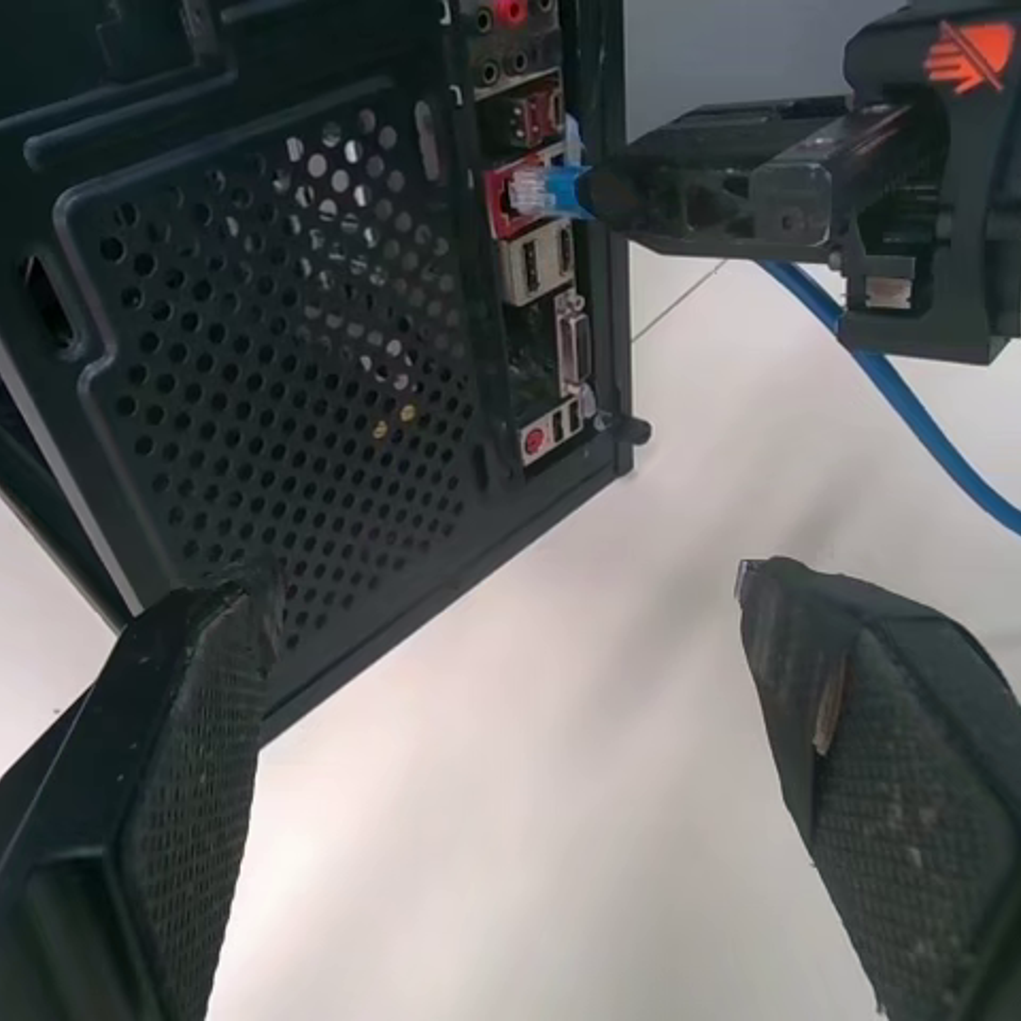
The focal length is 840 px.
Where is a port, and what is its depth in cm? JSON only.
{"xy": [534, 266], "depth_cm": 25.7}
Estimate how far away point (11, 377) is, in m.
0.172
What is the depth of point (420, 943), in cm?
20.3
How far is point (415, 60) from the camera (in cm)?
20.1
